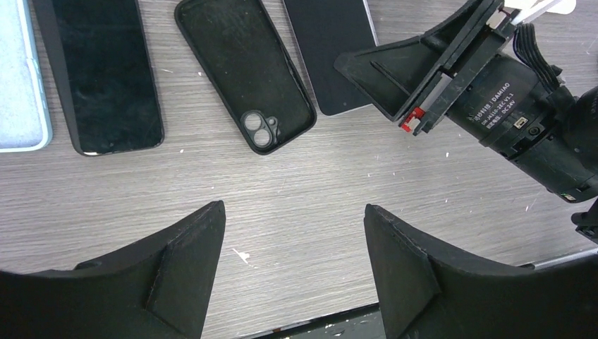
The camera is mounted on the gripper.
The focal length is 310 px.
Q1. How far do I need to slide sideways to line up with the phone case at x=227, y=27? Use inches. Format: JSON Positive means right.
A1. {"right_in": -2.4}

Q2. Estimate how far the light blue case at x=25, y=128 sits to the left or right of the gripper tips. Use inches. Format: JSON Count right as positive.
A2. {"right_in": -8.5}

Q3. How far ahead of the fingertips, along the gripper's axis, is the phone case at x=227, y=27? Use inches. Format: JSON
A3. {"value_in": 7.5}

